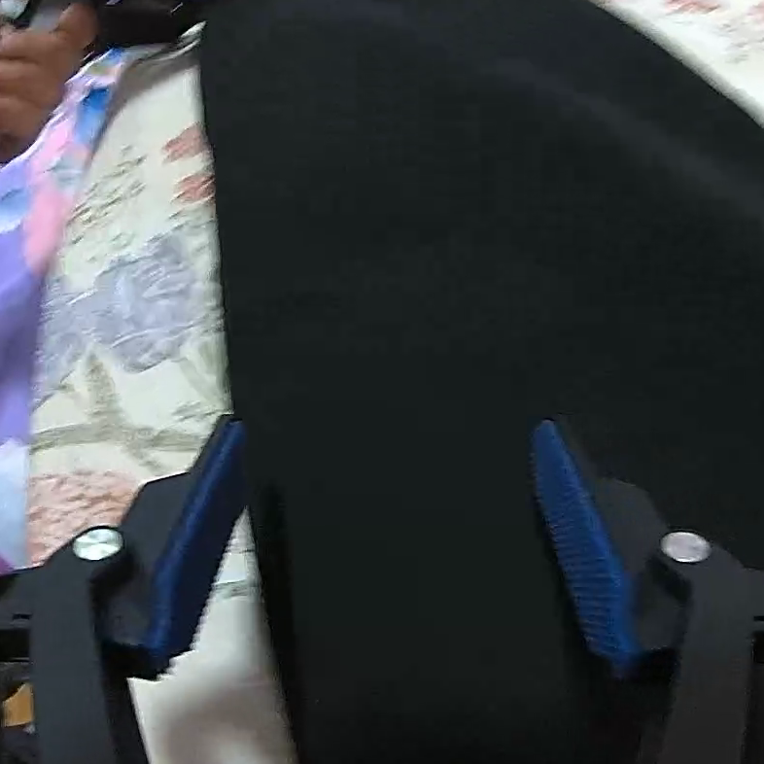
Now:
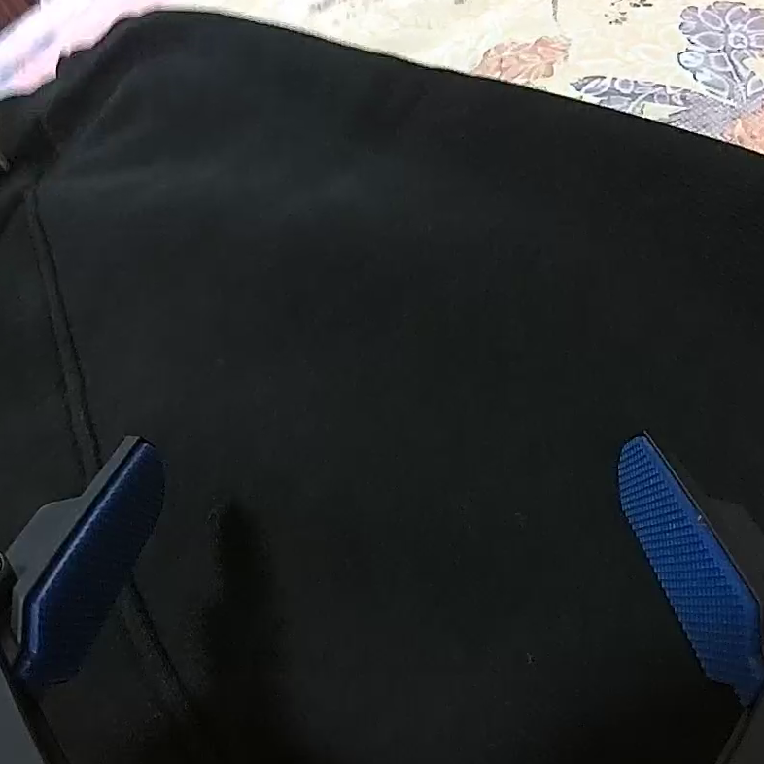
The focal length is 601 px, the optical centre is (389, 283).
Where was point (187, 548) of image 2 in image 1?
[515, 496]
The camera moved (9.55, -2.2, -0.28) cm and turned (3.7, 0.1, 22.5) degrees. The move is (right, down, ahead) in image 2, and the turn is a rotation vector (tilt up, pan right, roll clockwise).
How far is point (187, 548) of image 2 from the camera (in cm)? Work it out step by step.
Match in image 1: (515, 496)
Lens distortion: too large to triangulate
Depth by eye ~ 12.9 cm
